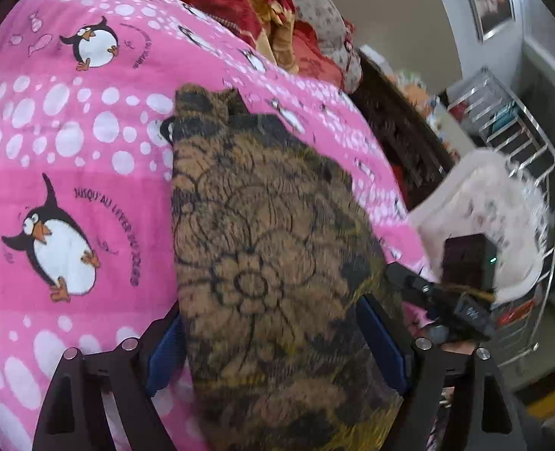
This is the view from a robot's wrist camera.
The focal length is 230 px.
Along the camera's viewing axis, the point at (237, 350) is 84 mm out.
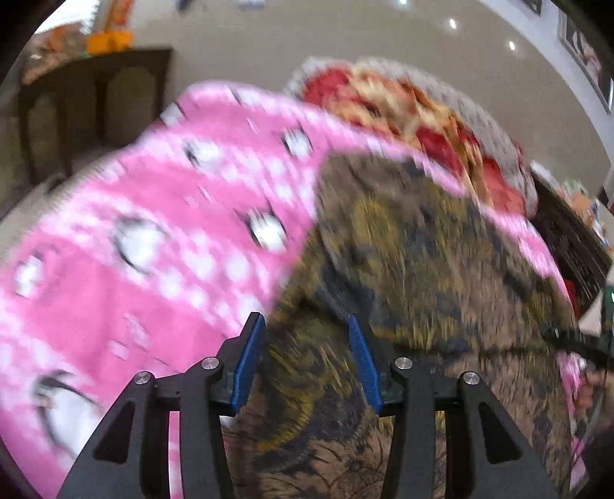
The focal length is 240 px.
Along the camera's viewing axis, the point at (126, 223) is 148 mm out.
